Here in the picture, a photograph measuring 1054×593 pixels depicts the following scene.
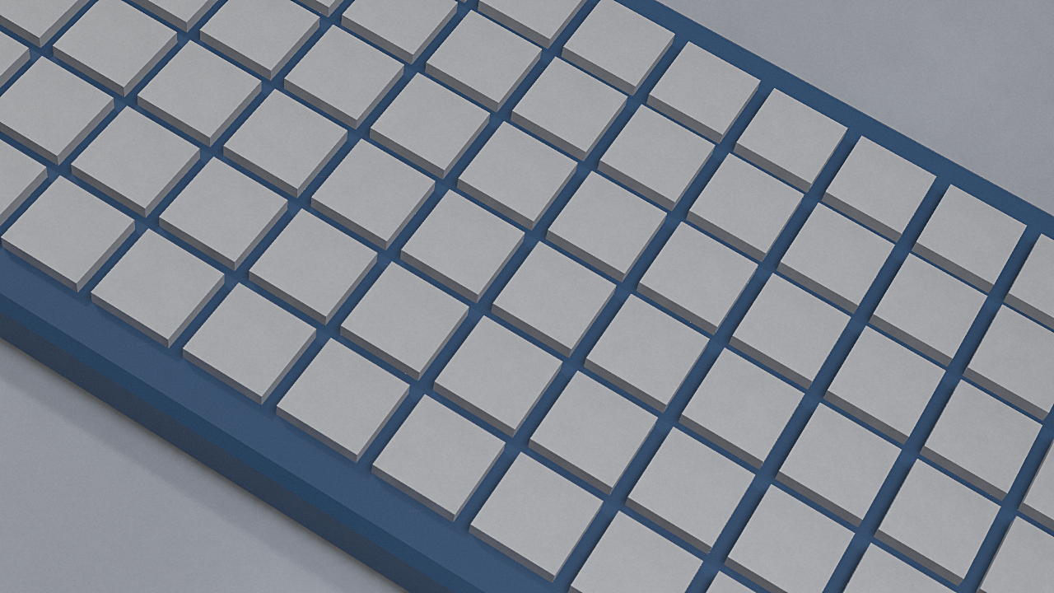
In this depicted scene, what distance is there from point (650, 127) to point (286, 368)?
8.5 cm

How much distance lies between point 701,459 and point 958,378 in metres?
0.053

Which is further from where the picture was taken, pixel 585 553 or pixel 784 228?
pixel 784 228

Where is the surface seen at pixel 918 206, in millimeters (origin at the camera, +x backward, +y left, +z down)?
(-357, -73, -17)

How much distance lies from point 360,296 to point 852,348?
8.7 centimetres

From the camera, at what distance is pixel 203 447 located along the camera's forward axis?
12.64 inches

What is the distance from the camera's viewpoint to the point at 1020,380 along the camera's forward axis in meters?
0.339

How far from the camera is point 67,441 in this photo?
1.074 feet

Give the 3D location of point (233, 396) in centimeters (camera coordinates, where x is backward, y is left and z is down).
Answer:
(-32.0, 4.9, 1.7)

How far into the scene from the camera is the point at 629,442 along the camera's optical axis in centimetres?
32.2

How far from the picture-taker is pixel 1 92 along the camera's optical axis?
1.137 ft

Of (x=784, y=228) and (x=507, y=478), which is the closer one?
(x=507, y=478)

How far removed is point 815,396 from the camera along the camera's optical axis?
1.100ft

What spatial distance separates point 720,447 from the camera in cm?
32.7

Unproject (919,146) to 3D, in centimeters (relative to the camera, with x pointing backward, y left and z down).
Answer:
(-36.8, -7.5, -2.9)

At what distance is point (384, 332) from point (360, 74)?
5.6cm

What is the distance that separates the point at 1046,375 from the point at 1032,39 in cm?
9.6

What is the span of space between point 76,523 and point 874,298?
14.6cm

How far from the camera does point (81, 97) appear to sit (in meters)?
0.345

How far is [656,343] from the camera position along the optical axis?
1.093ft
